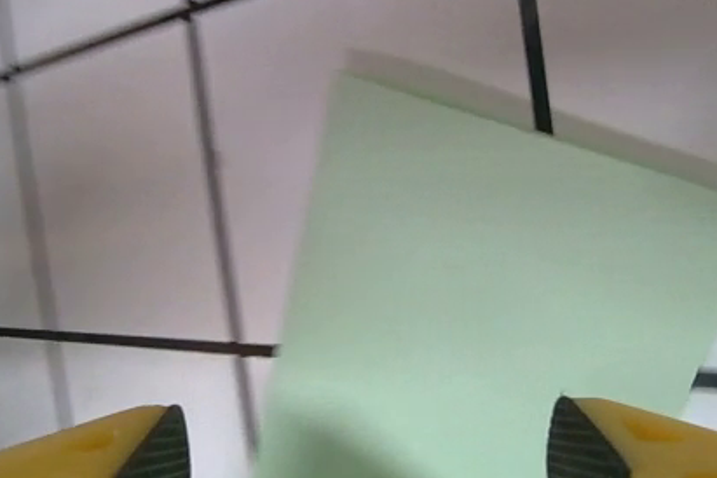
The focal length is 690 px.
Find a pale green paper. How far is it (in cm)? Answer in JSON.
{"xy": [491, 267], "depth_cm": 15.5}
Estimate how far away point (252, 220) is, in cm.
19.5
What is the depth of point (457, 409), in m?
0.164
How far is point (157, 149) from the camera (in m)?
0.214
